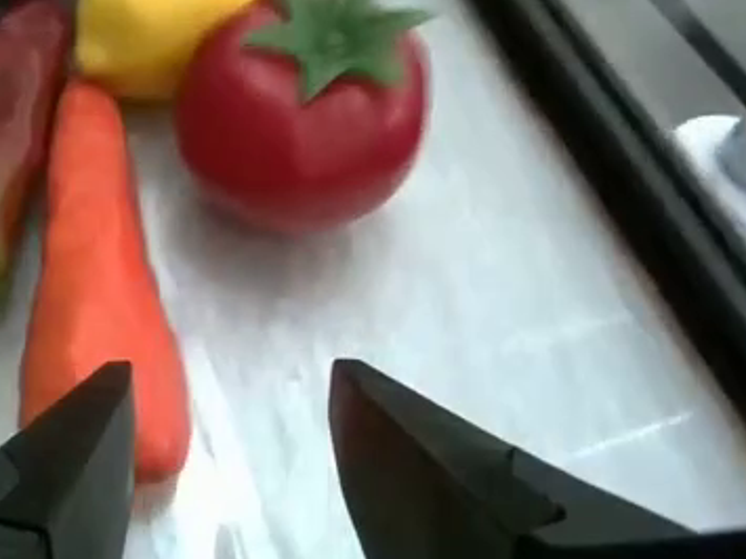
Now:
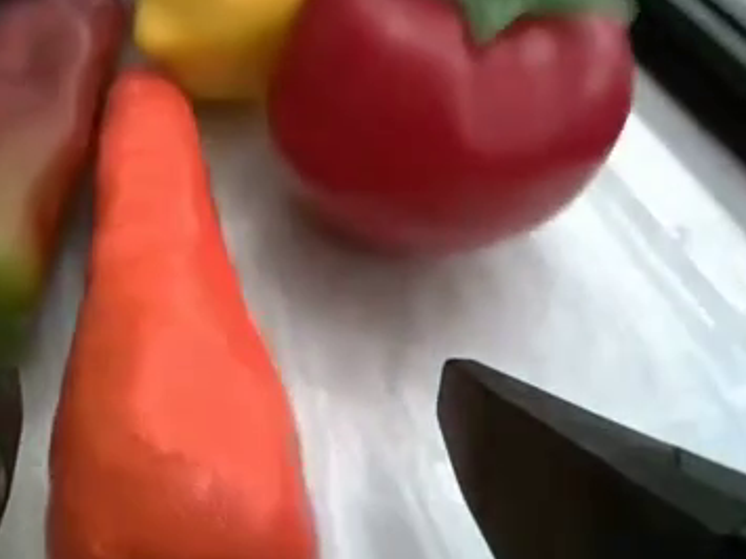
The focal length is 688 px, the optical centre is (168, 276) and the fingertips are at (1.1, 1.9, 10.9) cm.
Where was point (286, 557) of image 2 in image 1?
[161, 451]
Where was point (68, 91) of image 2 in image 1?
[25, 114]
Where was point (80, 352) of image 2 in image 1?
[38, 319]
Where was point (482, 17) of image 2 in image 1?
[311, 77]
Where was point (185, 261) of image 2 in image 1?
[112, 252]
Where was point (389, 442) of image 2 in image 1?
[258, 371]
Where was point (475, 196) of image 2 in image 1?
[313, 200]
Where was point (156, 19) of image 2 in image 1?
[90, 51]
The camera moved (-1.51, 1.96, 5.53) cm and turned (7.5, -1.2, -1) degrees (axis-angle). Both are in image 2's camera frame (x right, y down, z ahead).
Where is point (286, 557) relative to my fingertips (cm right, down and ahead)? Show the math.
Same point in image 1: (161, 451)
Lens distortion: small
Without the rotation = (161, 451) rotated by (-7.5, 1.2, 1) degrees = (171, 551)
Disparity in x = 171 − 286 = -115 px
Pixels from centre = 171 − 168 = 3 px
Depth = (focal length × move right − pixels from centre × move ahead) ÷ disparity = (688 × (-1.51) − 3 × 5.53) ÷ (-115) = (-1038.88 − 16.59) ÷ (-115) = -1055.47 ÷ (-115) = 9.2 cm
Right of the camera = (x − centre x) × depth ÷ focal length = (286 − 168) × 9.2 ÷ 688 = 1.6 cm
Down from the camera = (y − centre y) × depth ÷ focal length = (557 − 276) × 9.2 ÷ 688 = 3.8 cm
From the fingertips = (right, down, depth) − fingertips = (1.6, 3.8, 9.2) − (1.1, 1.9, 10.9) = (0.5, 1.9, -1.7) cm
Between the fingers? maybe
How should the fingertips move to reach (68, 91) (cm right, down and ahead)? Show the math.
Same point in image 1: (25, 114)
Lens distortion: small
Without the rotation = (25, 114) rotated by (-7.5, 1.2, 1) degrees = (45, 205)
Disparity in y = 205 − 91 = 114 px
Pixels from centre = 205 − 276 = -71 px
Depth = (focal length × move down − pixels from centre × move ahead) ÷ disparity = (688 × 1.96 − (-71) × 5.53) ÷ 114 = (1348.48 − (-392.63)) ÷ 114 = 1741.11 ÷ 114 = 15.3 cm
Right of the camera = (x − centre x) × depth ÷ focal length = (68 − 168) × 15.3 ÷ 688 = -2.2 cm
Down from the camera = (y − centre y) × depth ÷ focal length = (91 − 276) × 15.3 ÷ 688 = -4.1 cm
From the fingertips = (right, down, depth) − fingertips = (-2.2, -4.1, 15.3) − (1.1, 1.9, 10.9) = (-3.3, -6.0, 4.4) cm
Between the fingers? no
